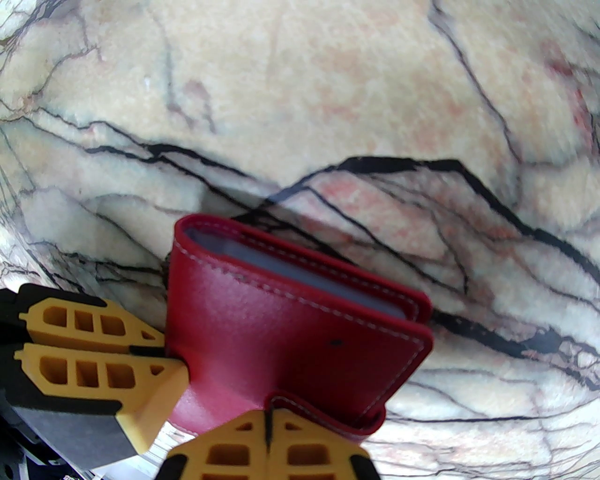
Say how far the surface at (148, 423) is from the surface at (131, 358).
Looks like 2.4 centimetres.
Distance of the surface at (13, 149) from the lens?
It's about 12.3 centimetres away.
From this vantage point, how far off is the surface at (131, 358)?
I'd say 9.5 centimetres.
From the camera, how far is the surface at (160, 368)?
Estimated at 9.9 centimetres.
